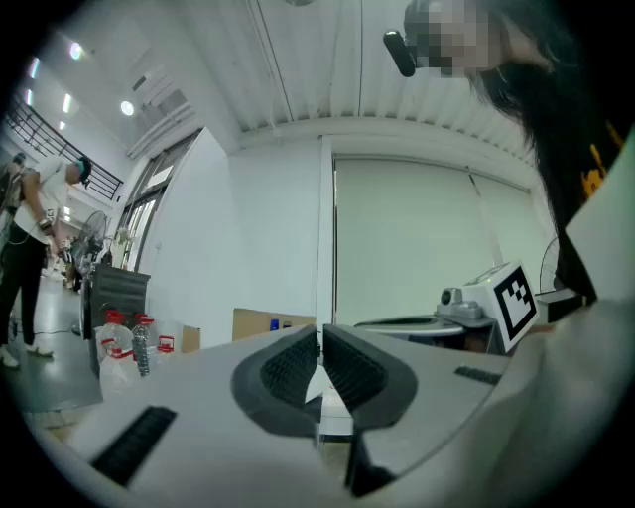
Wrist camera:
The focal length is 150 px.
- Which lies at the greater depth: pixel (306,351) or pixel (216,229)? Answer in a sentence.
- Pixel (216,229) is farther.
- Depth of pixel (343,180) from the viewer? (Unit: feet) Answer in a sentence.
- Pixel (343,180) sits about 4.5 ft away.
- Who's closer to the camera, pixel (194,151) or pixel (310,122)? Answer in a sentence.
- I'd say pixel (310,122).
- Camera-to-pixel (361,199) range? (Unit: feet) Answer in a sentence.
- I'd say 4.2 ft.
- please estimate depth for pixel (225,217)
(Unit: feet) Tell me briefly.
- Around 4.0 ft.
